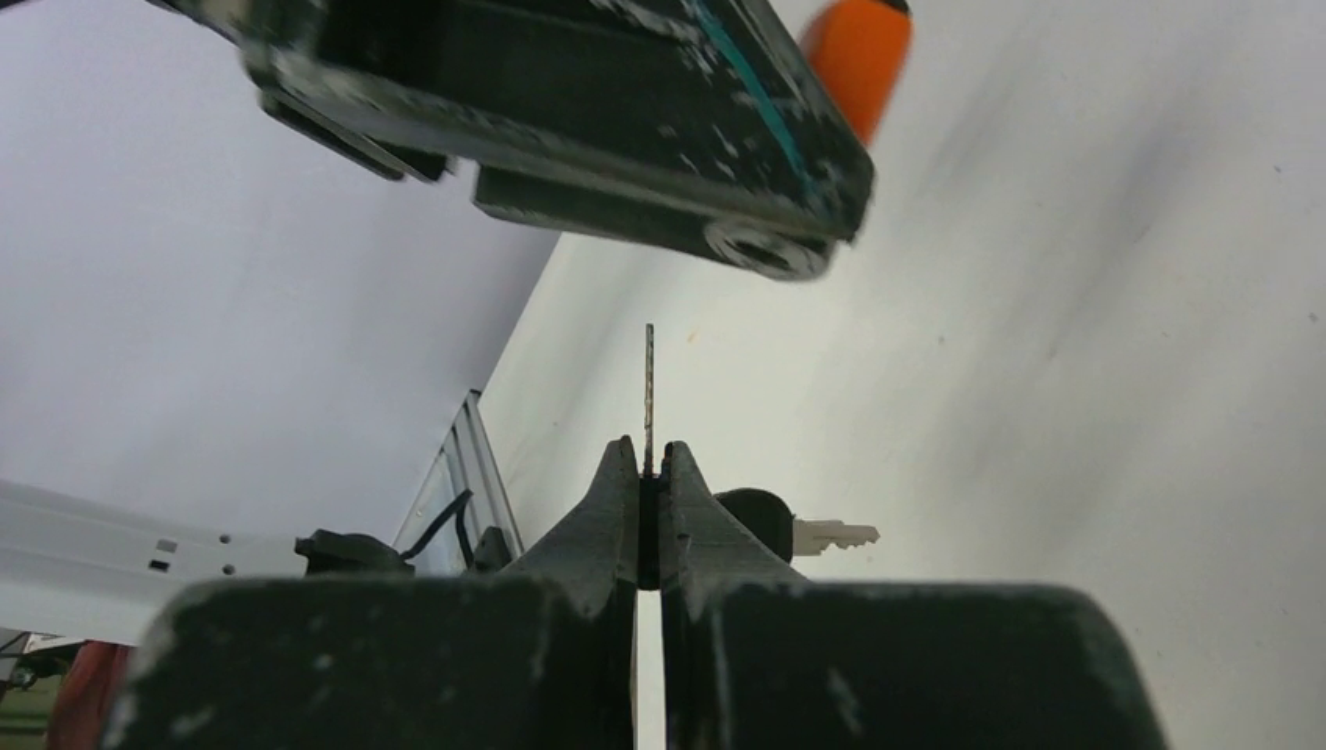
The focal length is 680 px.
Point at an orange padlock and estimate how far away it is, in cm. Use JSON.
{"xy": [859, 32], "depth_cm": 10.6}
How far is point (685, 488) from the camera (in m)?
0.111
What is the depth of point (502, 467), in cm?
57.1
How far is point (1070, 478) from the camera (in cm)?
20.2
